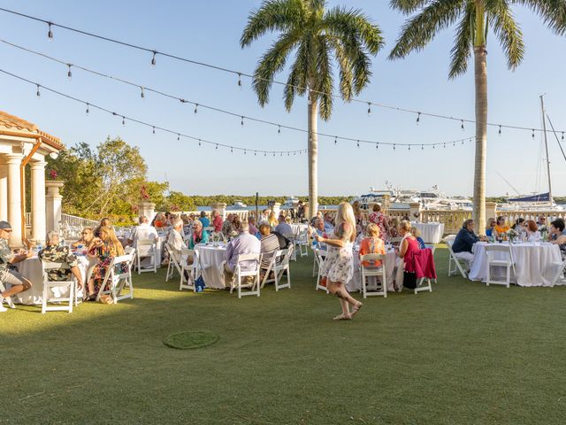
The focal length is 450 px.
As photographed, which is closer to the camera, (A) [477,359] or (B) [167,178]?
(A) [477,359]

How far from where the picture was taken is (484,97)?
13859mm

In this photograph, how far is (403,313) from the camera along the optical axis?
628cm

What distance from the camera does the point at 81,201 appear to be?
22.7 m

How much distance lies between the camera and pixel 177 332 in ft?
18.2

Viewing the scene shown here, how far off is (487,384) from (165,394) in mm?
2627

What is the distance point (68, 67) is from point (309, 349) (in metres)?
8.13

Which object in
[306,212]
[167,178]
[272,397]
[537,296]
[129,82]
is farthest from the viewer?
[167,178]

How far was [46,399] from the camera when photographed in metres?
3.49

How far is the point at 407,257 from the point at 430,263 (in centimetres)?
51

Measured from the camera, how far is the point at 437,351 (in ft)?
15.0

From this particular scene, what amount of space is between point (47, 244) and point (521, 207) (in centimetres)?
3132

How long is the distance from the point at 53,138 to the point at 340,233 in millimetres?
10926

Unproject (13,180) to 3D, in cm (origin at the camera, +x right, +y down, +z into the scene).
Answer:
(-703, -84, 1171)

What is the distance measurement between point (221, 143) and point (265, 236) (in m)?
10.3

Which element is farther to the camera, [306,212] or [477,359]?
[306,212]

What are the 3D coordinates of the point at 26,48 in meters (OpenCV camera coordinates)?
(-5.12, -3.28, 8.97)

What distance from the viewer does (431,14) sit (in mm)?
14766

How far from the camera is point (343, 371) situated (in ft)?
13.3

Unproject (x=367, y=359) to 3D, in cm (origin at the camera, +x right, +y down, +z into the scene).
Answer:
(82, 143, 438)

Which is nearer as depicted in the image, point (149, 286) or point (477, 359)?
point (477, 359)

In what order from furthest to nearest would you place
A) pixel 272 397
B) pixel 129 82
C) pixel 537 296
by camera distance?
pixel 129 82 > pixel 537 296 > pixel 272 397

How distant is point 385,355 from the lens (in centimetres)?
448
